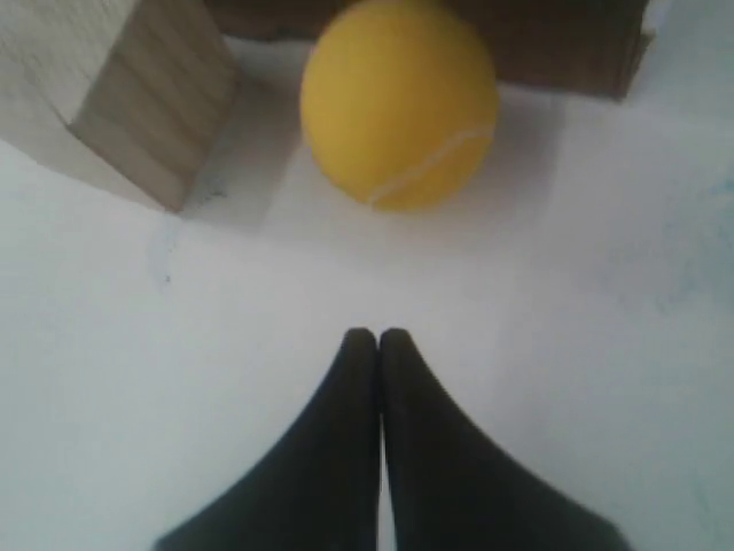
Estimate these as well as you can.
Estimate the distance between the camera and the point at (x=216, y=66). In cm, please. Answer in JSON.
Answer: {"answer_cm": 21.1}
Next, the distance between the point at (x=461, y=377) and the point at (x=343, y=220). In cm, please. Answer in JSON.
Answer: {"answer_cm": 6.7}
Does the gap between the lens and the point at (x=543, y=424) exceed 40 cm? Answer in JSON.
Answer: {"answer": false}
How far away does the point at (x=203, y=258) sit from the point where this was shot? In cm, please. Answer in JSON.
Answer: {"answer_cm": 20.0}
Find the depth of the point at (x=28, y=468). In cm, please. Answer in JSON.
Answer: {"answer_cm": 17.8}
Determine the distance from the point at (x=203, y=258) to the point at (x=22, y=473). In cm, please. Answer in JSON.
Answer: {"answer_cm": 8.6}
Are the camera and the point at (x=461, y=377) separated by more than 30 cm? Answer in JSON.
Answer: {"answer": false}
